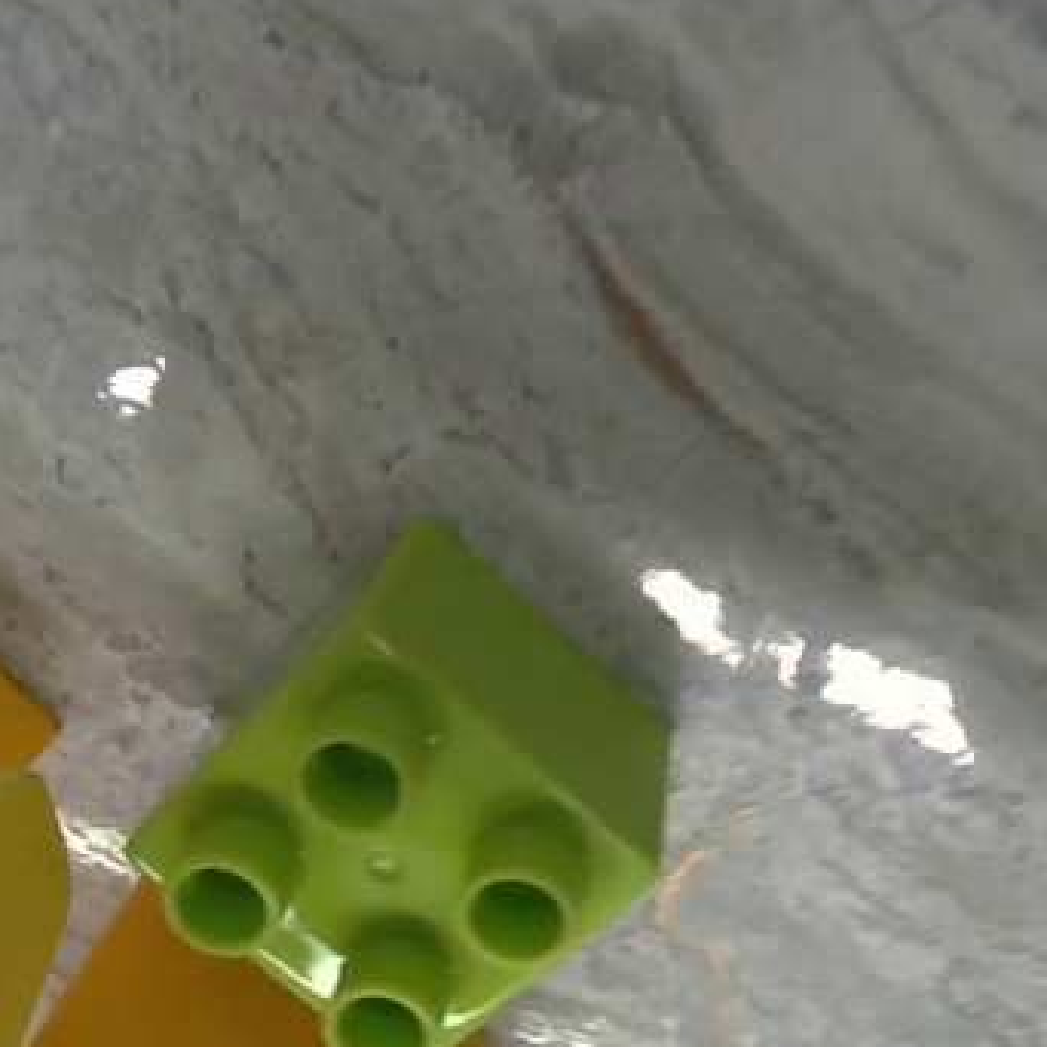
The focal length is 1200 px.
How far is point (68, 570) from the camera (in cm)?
11.0
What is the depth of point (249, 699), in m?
0.105
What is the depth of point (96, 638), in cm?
11.2
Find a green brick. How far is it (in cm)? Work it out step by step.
Location: (411, 800)
Endpoints: (284, 981), (583, 649)
Apparent size = √((583 − 284)² + (981 − 649)²) = 447 px
Actual size ≈ 3.6 cm
Distance from the camera = focal length × actual size / apparent size = 1200 × 3.6 / 447 = 9.7 cm
